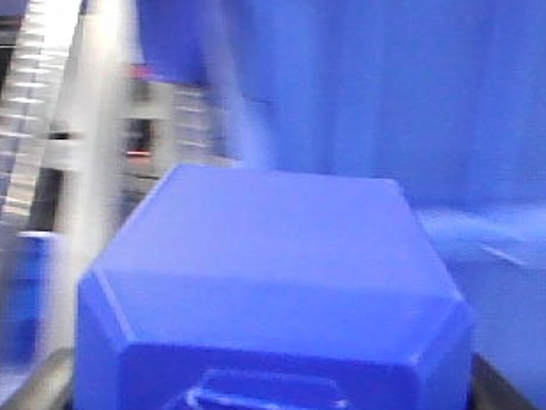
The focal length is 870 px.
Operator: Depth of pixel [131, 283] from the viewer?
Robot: 9.5cm
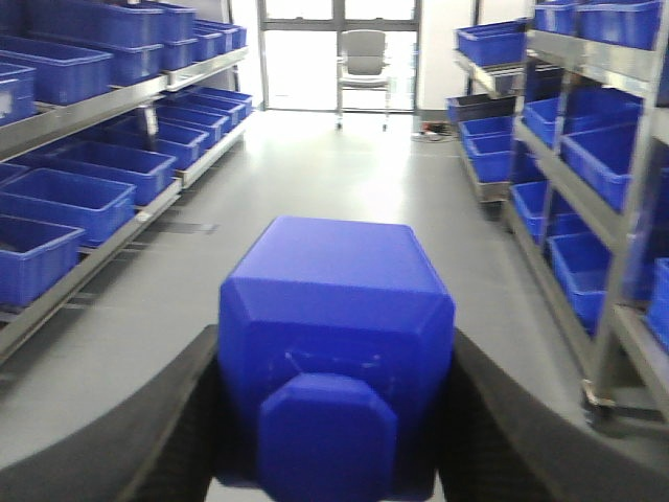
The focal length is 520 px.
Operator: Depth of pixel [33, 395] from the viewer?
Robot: 156.7cm
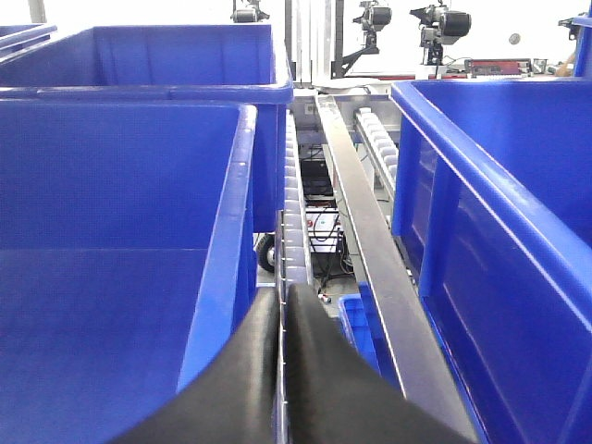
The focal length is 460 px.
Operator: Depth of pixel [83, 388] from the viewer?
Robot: 32.7cm
